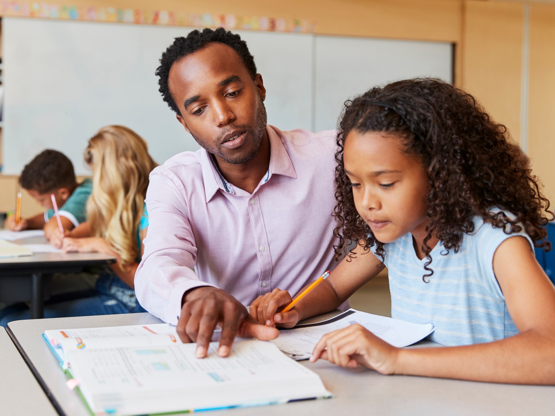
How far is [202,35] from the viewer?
1.37m

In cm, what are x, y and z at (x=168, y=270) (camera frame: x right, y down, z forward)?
(-21, 12, 109)

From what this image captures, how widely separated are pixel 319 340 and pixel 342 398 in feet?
0.69

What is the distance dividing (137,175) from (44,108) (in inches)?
92.5

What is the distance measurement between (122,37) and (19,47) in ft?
2.52

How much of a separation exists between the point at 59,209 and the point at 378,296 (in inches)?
103

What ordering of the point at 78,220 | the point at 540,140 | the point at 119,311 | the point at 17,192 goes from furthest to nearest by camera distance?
the point at 540,140
the point at 17,192
the point at 78,220
the point at 119,311

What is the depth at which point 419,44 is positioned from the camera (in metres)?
5.02

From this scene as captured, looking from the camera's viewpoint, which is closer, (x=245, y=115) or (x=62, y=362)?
(x=62, y=362)

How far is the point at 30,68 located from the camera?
4.30 m

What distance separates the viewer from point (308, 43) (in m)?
4.77

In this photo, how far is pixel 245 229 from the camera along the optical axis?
1389 millimetres

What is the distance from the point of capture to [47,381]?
2.56 ft

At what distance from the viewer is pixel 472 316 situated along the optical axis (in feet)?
3.25

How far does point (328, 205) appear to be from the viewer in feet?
4.75

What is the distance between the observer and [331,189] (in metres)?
1.46

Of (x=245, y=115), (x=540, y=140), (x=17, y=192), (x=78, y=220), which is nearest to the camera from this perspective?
(x=245, y=115)

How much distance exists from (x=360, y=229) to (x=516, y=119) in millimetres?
4597

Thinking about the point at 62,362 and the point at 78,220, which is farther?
the point at 78,220

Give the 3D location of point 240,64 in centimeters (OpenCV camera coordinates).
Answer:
(-9, -35, 138)

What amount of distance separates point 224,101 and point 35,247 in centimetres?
149

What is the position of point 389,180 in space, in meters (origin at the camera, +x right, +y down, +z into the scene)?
(0.19, -0.05, 0.94)
